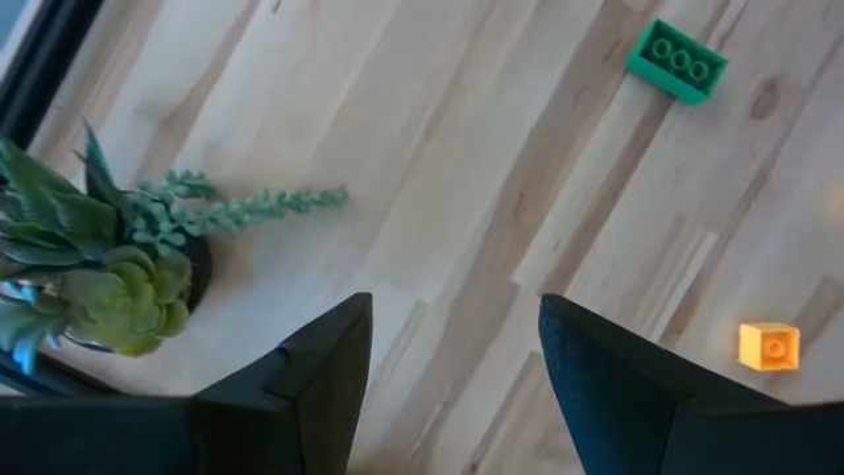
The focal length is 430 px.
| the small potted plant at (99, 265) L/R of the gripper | left |
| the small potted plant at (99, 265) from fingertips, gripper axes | left 19.9 cm; down 4.1 cm; forward 12.8 cm |
